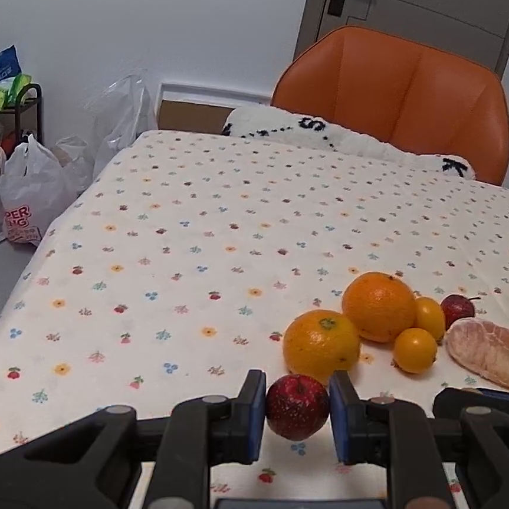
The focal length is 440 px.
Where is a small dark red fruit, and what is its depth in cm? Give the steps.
Pixel: (297, 406)
Edge pixels: (298, 373), (298, 441)
Apparent span = 441 - 373 = 68 px
Real span ≈ 2.3 cm
Depth = focal length · real span / apparent span = 440 · 2.3 / 68 = 14.9 cm
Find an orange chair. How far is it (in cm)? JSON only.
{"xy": [399, 104], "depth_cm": 84.2}
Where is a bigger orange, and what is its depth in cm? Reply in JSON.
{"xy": [378, 306], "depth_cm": 24.2}
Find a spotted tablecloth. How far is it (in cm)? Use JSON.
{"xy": [210, 249], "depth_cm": 30.0}
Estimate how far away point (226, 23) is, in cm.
144.6
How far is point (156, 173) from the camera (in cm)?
38.3
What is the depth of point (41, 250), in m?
0.261
